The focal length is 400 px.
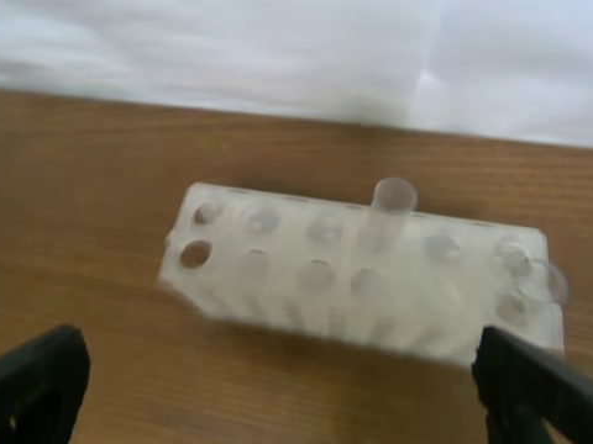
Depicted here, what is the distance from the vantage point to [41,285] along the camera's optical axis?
0.297 m

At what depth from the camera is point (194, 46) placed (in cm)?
30.6

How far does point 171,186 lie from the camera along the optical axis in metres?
0.329

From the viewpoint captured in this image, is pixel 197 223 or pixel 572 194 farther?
pixel 572 194

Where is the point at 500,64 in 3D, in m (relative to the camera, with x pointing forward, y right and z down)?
(0.271, 0.135, -0.104)

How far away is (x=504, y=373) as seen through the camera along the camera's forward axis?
3.35 inches

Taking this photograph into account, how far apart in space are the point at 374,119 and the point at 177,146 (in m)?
0.170

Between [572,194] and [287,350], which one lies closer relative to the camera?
[287,350]

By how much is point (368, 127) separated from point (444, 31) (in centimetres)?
10.0

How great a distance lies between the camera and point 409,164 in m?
0.323

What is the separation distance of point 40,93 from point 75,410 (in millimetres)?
404

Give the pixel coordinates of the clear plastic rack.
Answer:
(362, 279)

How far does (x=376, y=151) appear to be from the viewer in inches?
13.04

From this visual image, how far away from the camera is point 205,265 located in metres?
0.205

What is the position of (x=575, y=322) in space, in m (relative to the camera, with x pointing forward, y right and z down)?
(0.262, 0.178, 0.065)

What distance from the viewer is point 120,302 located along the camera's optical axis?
0.286 m

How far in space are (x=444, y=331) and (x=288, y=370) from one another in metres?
0.104

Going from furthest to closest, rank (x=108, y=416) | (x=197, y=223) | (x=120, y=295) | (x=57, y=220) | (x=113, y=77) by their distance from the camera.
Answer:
(x=113, y=77)
(x=57, y=220)
(x=120, y=295)
(x=108, y=416)
(x=197, y=223)
